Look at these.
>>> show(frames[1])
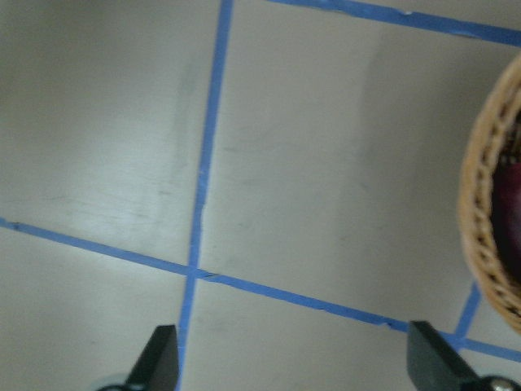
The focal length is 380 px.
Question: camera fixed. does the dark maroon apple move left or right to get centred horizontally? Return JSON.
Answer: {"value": "left"}

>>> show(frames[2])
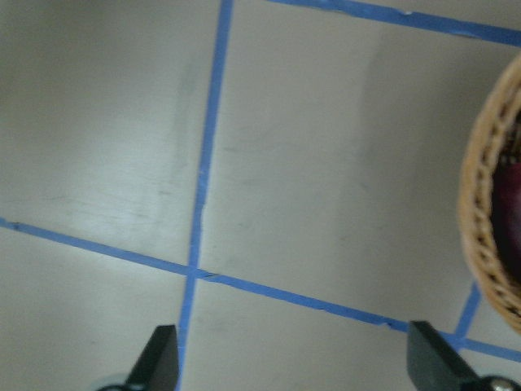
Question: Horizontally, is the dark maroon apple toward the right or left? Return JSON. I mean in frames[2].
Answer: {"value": "right"}

